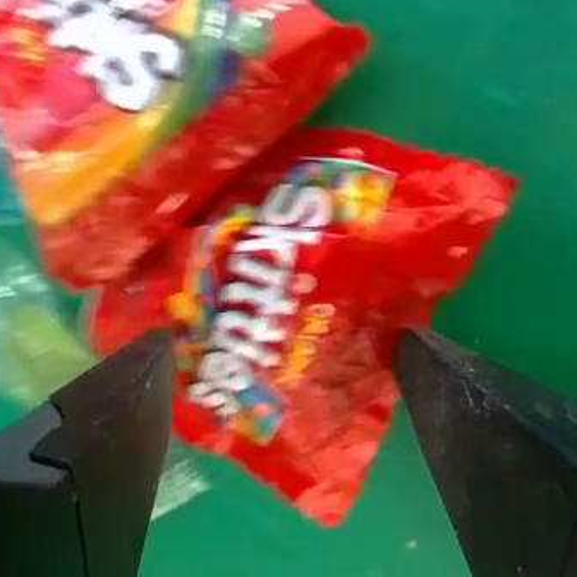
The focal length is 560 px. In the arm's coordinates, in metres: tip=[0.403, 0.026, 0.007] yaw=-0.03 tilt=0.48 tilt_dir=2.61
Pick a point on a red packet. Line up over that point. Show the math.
Red packet: pixel (296, 309)
Going straight down, the gripper lands at: (303, 358)
Error right in the picture ≈ 0.001 m
Error up in the picture ≈ 0.011 m
Picture right, in the arm's axes = (cos(yaw), sin(yaw)) = (cos(-0.03), sin(-0.03)) = (1.000, -0.030)
Picture up, in the arm's axes = (-sin(yaw), cos(yaw)) = (0.030, 1.000)
Move = error right × picture right + error up × picture up = 0.001 × (1.000, -0.030) + 0.011 × (0.030, 1.000) = (0.001, 0.011) m
Target = tip + move = (0.403, 0.026) + (0.001, 0.011) = (0.404, 0.037) m
Length of the move = √(0.001² + 0.011²) = 0.011 m
Already lined up (within 0.02 m)? 0.011 < 0.02, so yes
